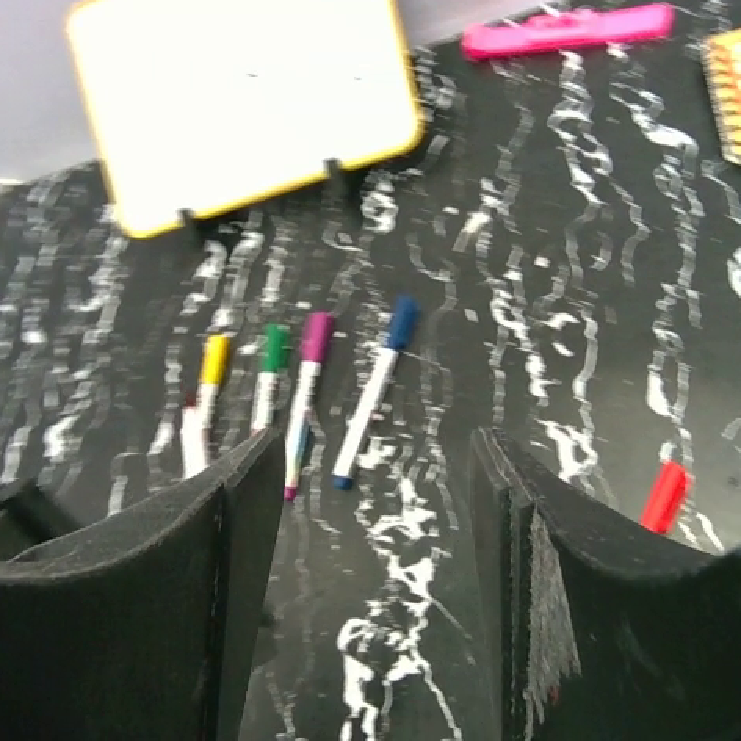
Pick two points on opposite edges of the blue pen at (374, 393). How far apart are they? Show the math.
Physical size ≈ 13.9 cm
Endpoints: (338, 488), (411, 300)
Size in pixels = √((411 - 338)² + (488 - 300)²) = 202 px
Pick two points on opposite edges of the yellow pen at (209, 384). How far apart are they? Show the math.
Physical size ≈ 7.5 cm
Endpoints: (202, 426), (219, 335)
Size in pixels = √((219 - 202)² + (426 - 335)²) = 93 px
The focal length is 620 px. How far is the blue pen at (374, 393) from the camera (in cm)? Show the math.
Depth = focal length × physical size / size in pixels = 620 × 13.9 / 202 = 42.7 cm
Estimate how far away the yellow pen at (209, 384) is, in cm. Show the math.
Depth = focal length × physical size / size in pixels = 620 × 7.5 / 93 = 50.0 cm
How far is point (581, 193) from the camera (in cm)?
42.5
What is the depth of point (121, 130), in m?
0.55
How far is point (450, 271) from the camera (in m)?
0.44
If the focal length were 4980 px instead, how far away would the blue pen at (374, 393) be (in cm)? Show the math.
Depth = focal length × physical size / size in pixels = 4980 × 13.9 / 202 = 342.7 cm
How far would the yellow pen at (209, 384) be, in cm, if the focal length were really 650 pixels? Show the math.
Depth = focal length × physical size / size in pixels = 650 × 7.5 / 93 = 52.4 cm
